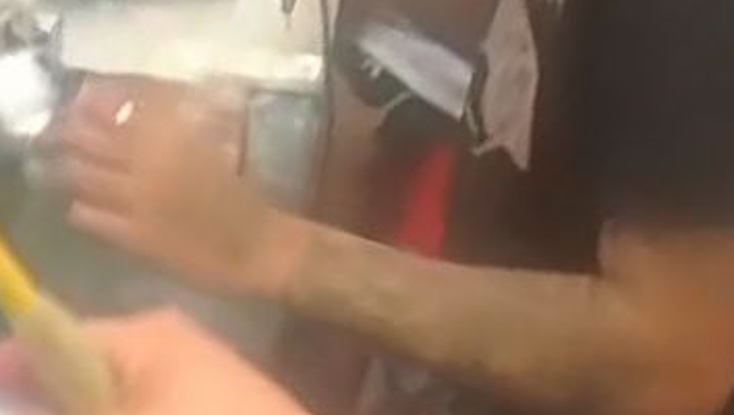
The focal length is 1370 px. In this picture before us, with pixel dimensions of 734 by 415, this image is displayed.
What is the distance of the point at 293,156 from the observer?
3.790ft

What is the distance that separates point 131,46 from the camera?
3.966 feet

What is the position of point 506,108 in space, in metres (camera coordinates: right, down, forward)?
(0.089, -0.064, 0.903)

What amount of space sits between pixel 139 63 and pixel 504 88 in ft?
1.407

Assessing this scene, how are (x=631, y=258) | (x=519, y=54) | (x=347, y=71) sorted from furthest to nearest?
1. (x=347, y=71)
2. (x=519, y=54)
3. (x=631, y=258)

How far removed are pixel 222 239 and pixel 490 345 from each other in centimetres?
16.7

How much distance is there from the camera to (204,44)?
4.015 ft

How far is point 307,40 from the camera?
1192 mm

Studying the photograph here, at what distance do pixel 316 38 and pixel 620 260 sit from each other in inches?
18.92

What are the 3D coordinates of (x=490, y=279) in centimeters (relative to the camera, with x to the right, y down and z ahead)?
(7.0, 4.1, 80.0)

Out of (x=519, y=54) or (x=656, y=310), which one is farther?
(x=519, y=54)

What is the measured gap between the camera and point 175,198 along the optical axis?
29.96 inches

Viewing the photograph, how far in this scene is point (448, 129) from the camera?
167.0cm

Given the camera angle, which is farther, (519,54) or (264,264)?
(519,54)

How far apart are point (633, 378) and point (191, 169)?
0.922 ft

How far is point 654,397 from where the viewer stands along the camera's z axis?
0.812 m

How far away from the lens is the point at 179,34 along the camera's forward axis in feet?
4.030

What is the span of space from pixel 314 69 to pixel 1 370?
794 mm

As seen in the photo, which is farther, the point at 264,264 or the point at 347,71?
the point at 347,71

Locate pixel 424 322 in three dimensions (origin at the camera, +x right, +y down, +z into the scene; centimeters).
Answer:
(3.3, 6.7, 80.8)

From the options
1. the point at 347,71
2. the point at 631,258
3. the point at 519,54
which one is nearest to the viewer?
the point at 631,258

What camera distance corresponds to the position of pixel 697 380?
804mm

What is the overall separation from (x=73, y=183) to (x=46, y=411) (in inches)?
12.48
